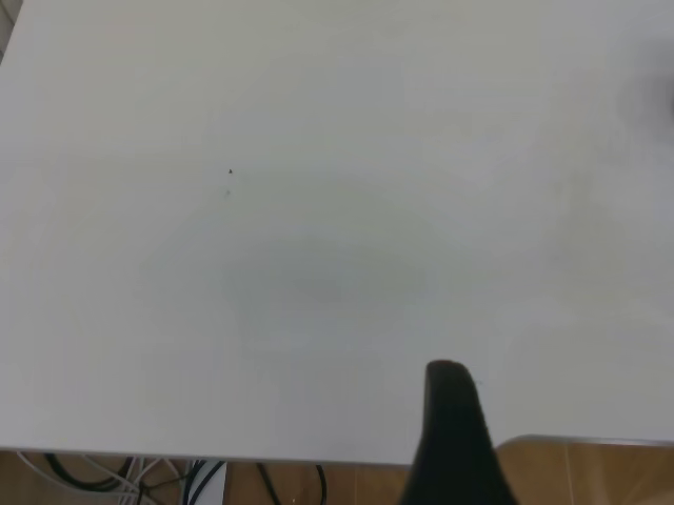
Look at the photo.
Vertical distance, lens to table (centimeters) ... 46
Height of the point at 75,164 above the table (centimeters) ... 0
